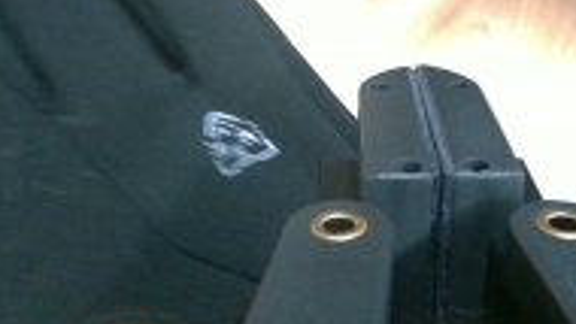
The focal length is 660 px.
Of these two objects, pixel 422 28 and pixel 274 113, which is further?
pixel 422 28

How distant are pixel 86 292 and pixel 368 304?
95 millimetres

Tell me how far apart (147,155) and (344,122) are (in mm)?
53

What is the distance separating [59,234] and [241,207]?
0.133ft

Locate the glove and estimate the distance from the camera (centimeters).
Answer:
(34,110), 15.9 centimeters

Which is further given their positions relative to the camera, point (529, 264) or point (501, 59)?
point (501, 59)

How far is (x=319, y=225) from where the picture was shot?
3.08 inches

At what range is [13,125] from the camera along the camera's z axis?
155 mm

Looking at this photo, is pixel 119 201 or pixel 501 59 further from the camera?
pixel 501 59

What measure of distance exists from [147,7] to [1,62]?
38 millimetres

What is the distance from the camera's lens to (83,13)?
0.560 feet

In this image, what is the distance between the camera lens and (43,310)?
0.139 m

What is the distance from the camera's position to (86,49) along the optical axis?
0.548 ft

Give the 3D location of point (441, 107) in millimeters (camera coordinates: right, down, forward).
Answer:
(23, -8, 98)

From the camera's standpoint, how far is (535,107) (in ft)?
0.679

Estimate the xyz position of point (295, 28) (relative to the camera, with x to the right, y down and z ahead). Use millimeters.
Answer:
(3, -38, 188)

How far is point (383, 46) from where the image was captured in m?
0.196

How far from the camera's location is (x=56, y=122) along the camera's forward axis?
0.159 meters
